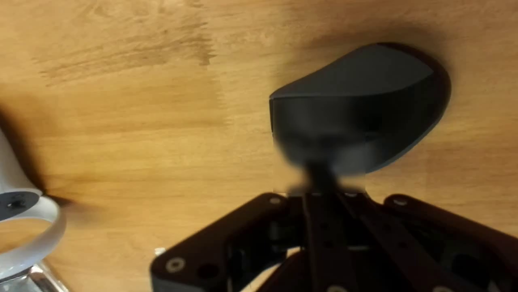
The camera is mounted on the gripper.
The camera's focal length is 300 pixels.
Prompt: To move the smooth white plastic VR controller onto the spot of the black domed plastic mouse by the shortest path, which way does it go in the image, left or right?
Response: right

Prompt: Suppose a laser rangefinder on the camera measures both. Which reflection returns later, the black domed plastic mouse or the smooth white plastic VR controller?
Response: the smooth white plastic VR controller

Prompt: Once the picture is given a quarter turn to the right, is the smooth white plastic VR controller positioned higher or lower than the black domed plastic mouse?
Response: higher

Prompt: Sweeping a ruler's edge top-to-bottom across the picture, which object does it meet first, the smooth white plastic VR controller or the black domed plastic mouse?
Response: the black domed plastic mouse

